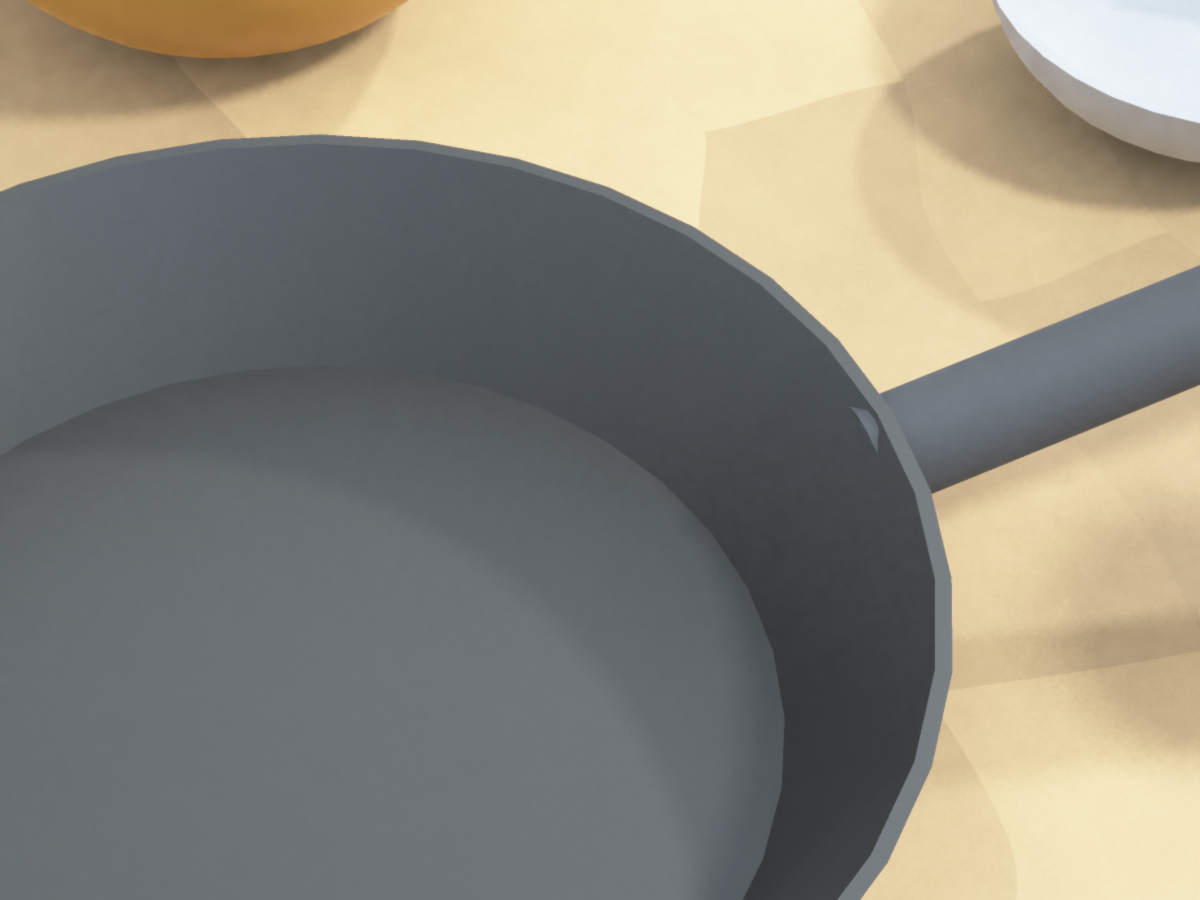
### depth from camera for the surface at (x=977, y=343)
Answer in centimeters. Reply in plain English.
The range from the camera to the surface at (x=977, y=343) is 56.2 centimeters.

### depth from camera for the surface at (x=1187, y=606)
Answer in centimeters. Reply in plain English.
The range from the camera to the surface at (x=1187, y=606) is 51.2 centimeters.

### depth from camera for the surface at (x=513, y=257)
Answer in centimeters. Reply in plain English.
The range from the camera to the surface at (x=513, y=257) is 53.6 centimeters.

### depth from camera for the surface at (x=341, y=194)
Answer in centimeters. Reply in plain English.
The range from the camera to the surface at (x=341, y=194) is 53.9 centimeters.

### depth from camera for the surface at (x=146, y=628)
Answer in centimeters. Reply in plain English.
The range from the camera to the surface at (x=146, y=628) is 50.1 centimeters.

